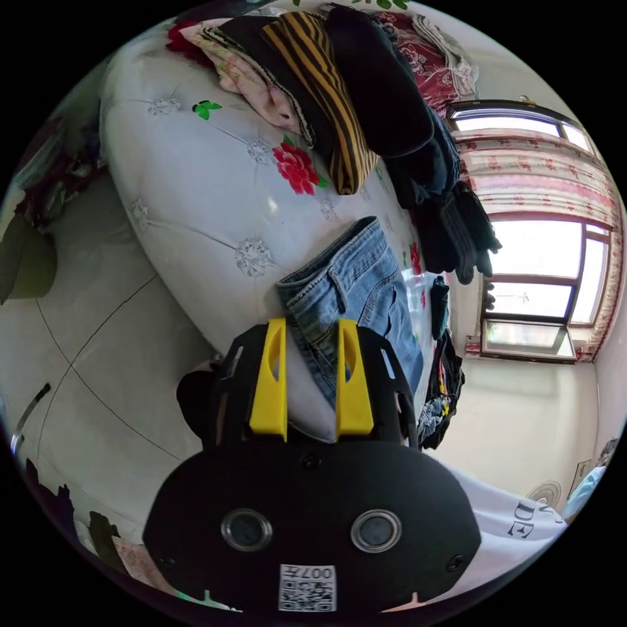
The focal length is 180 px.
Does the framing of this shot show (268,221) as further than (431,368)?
No

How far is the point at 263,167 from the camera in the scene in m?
0.139

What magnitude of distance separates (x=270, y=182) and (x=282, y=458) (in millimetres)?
204

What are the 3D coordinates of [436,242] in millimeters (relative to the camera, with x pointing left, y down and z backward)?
(-424, -268, -534)

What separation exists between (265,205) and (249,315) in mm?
100

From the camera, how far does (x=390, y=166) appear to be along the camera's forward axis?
374mm

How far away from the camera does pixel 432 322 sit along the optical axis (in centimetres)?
75.1

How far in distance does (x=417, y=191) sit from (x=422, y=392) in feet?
2.757

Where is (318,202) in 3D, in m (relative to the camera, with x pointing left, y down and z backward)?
(-0.003, -0.144, -0.201)

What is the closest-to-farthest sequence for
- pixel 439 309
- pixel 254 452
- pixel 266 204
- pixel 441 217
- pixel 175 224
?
pixel 254 452
pixel 175 224
pixel 266 204
pixel 441 217
pixel 439 309

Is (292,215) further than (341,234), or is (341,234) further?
(341,234)

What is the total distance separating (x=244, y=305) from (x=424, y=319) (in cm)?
66.7

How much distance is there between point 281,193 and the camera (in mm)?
158

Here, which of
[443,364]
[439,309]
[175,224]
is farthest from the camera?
[443,364]

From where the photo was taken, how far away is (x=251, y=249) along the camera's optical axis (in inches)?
5.53

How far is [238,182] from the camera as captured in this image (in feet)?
0.405

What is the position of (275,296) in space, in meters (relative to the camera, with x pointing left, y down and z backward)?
(0.035, -0.020, -0.159)

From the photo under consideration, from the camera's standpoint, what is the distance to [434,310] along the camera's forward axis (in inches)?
28.56

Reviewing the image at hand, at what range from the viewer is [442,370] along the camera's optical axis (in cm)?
91.0

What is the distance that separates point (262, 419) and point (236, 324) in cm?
9.9

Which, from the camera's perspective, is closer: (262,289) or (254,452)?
(254,452)

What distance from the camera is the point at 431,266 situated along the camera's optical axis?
614mm

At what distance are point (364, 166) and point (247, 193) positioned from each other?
183 millimetres
